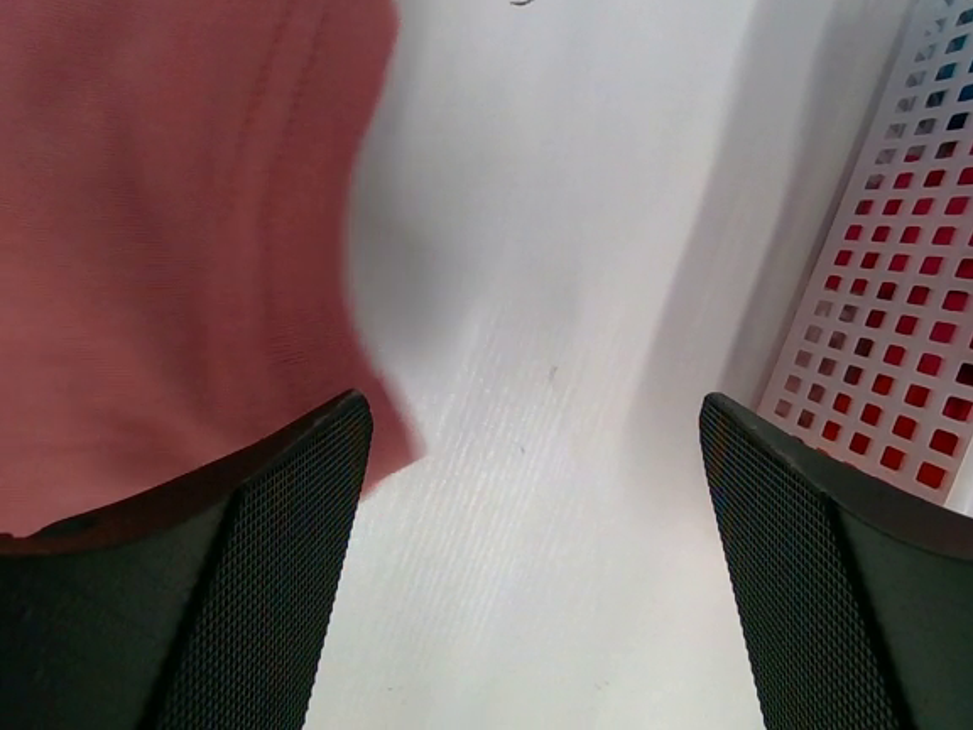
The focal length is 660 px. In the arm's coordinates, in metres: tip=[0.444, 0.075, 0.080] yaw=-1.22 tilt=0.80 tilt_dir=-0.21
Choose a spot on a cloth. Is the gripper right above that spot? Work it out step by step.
Cloth: pixel (193, 63)
Spot straight below the gripper: (437, 343)
Gap right in the picture ≈ -0.060 m
Gap up in the picture ≈ 0.075 m
Picture right, in the arm's axes = (cos(yaw), sin(yaw)) = (cos(-1.22), sin(-1.22)) = (0.344, -0.939)
Picture up, in the arm's axes = (-sin(yaw), cos(yaw)) = (0.939, 0.344)
Move = gap right × picture right + gap up × picture up = -0.060 × (0.344, -0.939) + 0.075 × (0.939, 0.344) = (0.050, 0.082) m
Goal = tip + move = (0.444, 0.075) + (0.050, 0.082) = (0.494, 0.157) m
Distance to move = √(0.050² + 0.082²) = 0.096 m
Lined up (within 0.02 m)? 0.096 ≥ 0.02, so no
